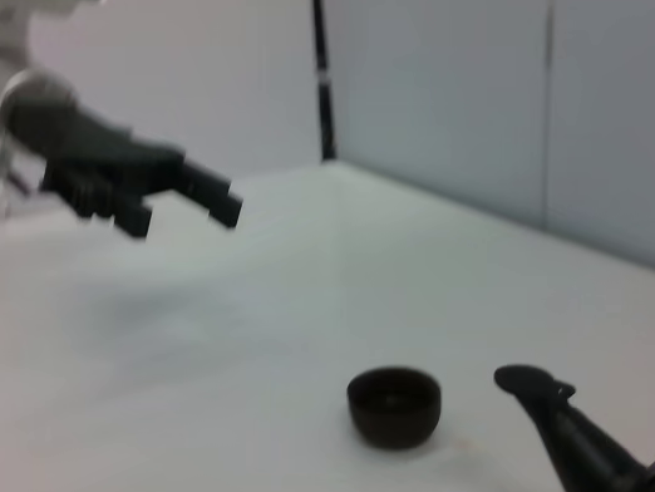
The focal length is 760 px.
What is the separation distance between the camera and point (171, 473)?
0.39m

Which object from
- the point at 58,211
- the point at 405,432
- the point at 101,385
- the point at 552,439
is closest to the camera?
the point at 552,439

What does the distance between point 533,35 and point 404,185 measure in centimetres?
27.1

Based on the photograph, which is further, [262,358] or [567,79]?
[567,79]

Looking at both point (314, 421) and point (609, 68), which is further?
point (609, 68)

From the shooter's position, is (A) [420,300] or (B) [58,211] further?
(B) [58,211]

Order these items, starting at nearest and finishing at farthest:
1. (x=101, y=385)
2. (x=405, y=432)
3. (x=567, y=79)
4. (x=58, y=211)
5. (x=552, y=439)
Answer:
1. (x=552, y=439)
2. (x=405, y=432)
3. (x=101, y=385)
4. (x=567, y=79)
5. (x=58, y=211)

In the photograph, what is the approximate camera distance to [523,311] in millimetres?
556

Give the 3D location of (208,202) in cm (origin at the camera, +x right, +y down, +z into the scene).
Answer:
(-7.8, -2.9, 50.4)

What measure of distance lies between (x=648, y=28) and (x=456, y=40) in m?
0.23

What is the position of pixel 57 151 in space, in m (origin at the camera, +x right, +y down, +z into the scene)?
(-0.165, -0.058, 0.471)

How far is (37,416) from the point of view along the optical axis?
1.489 ft

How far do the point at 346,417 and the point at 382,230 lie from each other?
0.34 m

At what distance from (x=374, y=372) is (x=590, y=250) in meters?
0.32

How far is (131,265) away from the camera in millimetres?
690

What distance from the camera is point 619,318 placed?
21.22 inches

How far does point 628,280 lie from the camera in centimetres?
60.0

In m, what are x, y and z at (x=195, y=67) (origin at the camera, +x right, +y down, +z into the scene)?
(-0.154, -0.208, 0.897)

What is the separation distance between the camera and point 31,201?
86.2cm

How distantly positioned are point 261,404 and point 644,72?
15.17 inches

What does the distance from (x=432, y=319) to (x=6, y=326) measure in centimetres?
31.8

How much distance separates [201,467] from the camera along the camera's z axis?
1.302ft

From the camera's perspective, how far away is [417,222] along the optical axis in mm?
769
